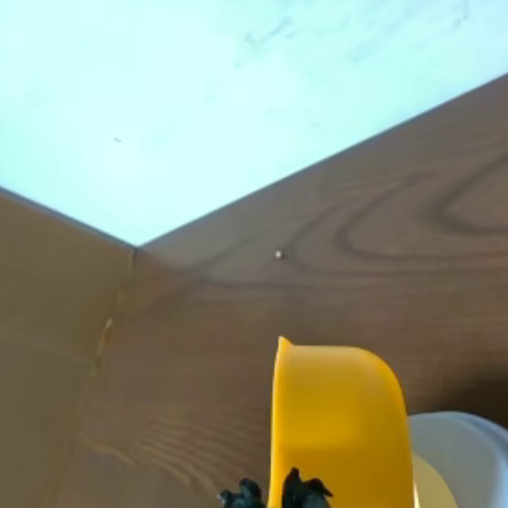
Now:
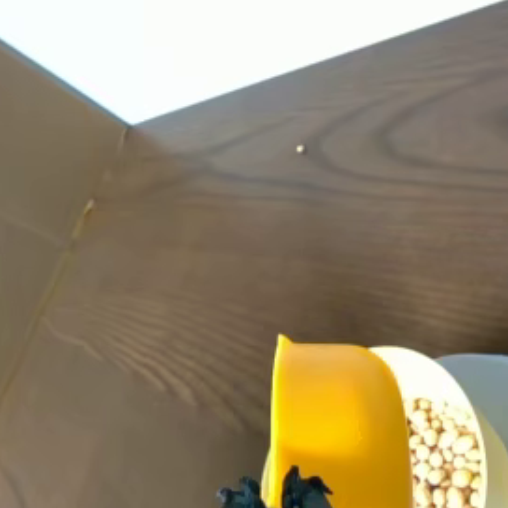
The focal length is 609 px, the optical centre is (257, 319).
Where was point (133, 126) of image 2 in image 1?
[139, 247]
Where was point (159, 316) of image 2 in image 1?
[178, 417]
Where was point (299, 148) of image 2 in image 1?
[278, 253]
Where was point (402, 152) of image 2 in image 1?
[357, 248]
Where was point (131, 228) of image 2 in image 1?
[146, 340]
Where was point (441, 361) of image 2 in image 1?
hidden
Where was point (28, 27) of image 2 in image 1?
[38, 181]
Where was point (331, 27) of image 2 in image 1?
[288, 150]
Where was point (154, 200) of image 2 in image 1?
[163, 313]
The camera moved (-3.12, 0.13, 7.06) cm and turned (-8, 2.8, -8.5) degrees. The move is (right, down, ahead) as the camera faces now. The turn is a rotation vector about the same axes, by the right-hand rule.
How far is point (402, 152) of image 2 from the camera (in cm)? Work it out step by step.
In image 1: (357, 248)
Lens distortion: small
Without the rotation = (357, 248) rotated by (8, -2.8, 8.5) degrees = (345, 175)
Disparity in x = 345 - 402 = -57 px
Pixels from centre = 345 - 257 = 88 px
Depth = (focal length * move right - pixels from centre * move ahead) / disparity = (609 * (-3.12) - 88 * 7.06) / (-57) = (-1900.08 - 621.28) / (-57) = -2521.36 / (-57) = 44.2 cm
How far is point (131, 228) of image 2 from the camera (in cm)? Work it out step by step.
In image 1: (146, 340)
Lens distortion: small
Without the rotation = (146, 340) rotated by (8, -2.8, 8.5) degrees = (119, 236)
Disparity in x = 119 - 131 = -12 px
Pixels from centre = 119 - 257 = -138 px
Depth = (focal length * move right - pixels from centre * move ahead) / disparity = (609 * (-3.12) - (-138) * 7.06) / (-12) = (-1900.08 - (-974.28)) / (-12) = -925.8 / (-12) = 77.1 cm
